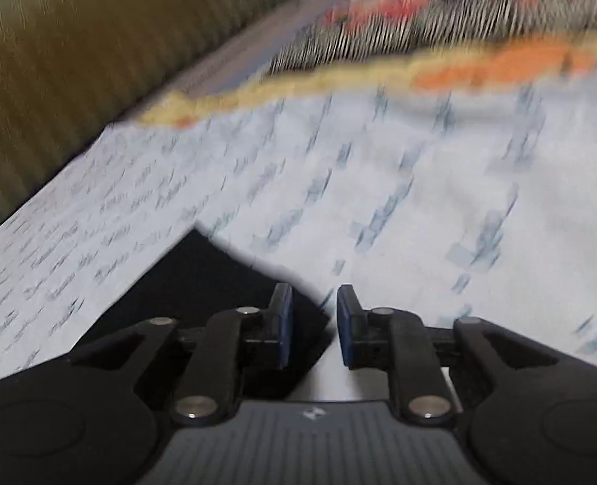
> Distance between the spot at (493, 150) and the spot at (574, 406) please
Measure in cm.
18.6 centimeters
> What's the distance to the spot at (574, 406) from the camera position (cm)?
5.0 centimeters
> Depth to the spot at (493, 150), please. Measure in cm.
20.4 centimeters
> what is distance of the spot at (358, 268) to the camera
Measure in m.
0.190 meters
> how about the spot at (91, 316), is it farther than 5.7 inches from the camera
Yes
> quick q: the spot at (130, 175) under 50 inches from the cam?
Yes
